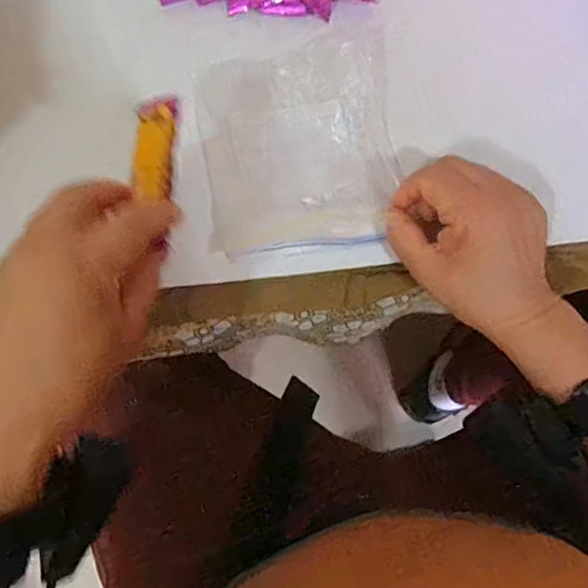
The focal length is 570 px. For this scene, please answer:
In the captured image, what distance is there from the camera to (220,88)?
0.397 m

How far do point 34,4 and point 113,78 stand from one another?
0.086 m

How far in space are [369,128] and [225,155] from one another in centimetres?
10.4

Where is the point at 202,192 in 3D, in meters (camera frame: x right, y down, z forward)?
(-0.063, -0.070, 0.384)

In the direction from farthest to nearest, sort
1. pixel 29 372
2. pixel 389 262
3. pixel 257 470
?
1. pixel 257 470
2. pixel 389 262
3. pixel 29 372

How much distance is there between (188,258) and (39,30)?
0.206 meters

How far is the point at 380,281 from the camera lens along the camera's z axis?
1.276 feet

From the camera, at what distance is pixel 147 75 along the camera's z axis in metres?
0.395

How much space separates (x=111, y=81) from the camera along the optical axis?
1.287ft

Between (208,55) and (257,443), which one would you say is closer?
(208,55)

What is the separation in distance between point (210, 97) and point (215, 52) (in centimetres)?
3.5

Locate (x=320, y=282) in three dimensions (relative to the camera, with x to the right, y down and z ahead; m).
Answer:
(0.018, -0.008, 0.388)

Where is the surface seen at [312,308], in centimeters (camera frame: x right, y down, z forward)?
(1.3, 0.9, 40.2)

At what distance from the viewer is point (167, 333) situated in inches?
15.73

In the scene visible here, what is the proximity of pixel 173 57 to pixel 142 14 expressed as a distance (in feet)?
0.147

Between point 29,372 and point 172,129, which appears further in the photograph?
point 172,129

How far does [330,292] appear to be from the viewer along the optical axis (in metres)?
0.395

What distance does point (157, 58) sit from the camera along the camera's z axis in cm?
39.7

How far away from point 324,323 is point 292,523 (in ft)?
0.549

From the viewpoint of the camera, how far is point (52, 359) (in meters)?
0.246

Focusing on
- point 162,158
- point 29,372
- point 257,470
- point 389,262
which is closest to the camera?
point 29,372

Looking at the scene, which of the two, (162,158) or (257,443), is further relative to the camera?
(257,443)

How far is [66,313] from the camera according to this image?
0.245m
